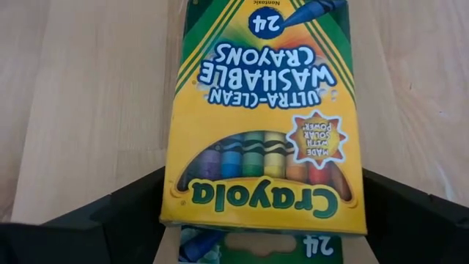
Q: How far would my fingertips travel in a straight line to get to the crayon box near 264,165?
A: 26 mm.
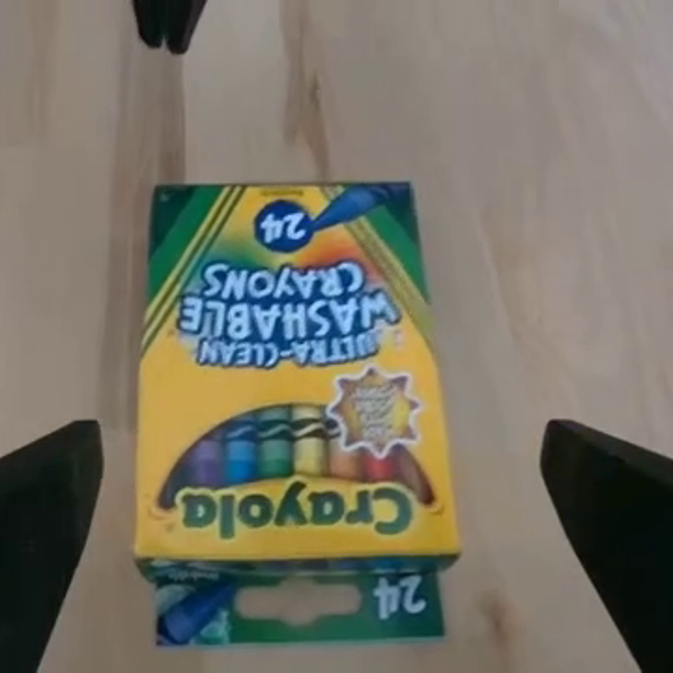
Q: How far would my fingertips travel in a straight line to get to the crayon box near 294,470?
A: 28 mm.
